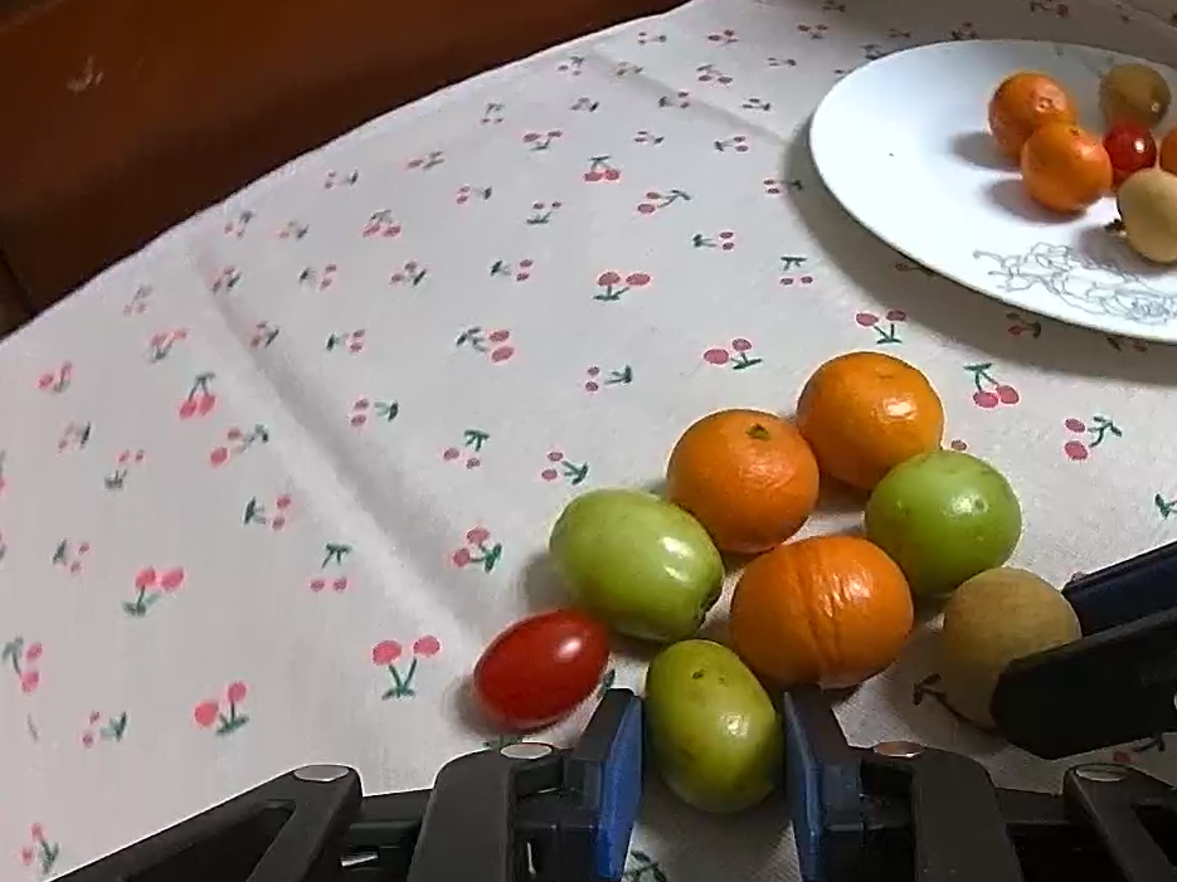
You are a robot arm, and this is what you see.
The green fruit at (x=631, y=555) is where the white plate at (x=904, y=151) has to end up. Which way does it move, left or right?

left

Starting at the white plate at (x=904, y=151) in the picture, would you move down or up to reach the green fruit at (x=631, y=555)?

down

What 3D move in camera directions (left/right, up/down, forward/back) takes the white plate at (x=904, y=151) to the position of the cherry-print cloth at (x=225, y=526)?

left: 18.4 cm, down: 12.3 cm, back: 9.4 cm

